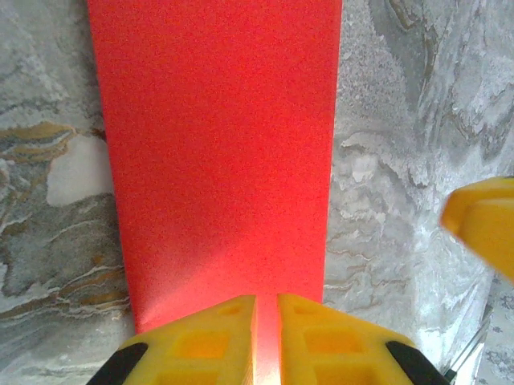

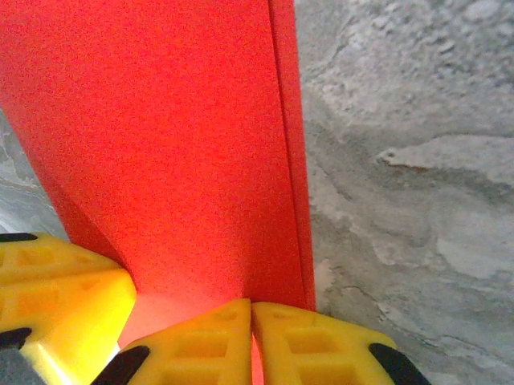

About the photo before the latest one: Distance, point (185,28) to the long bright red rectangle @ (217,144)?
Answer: 0.032 m
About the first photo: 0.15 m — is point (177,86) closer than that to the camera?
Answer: yes
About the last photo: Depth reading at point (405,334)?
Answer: 0.071 m
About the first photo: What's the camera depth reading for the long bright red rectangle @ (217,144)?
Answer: 0.096 m
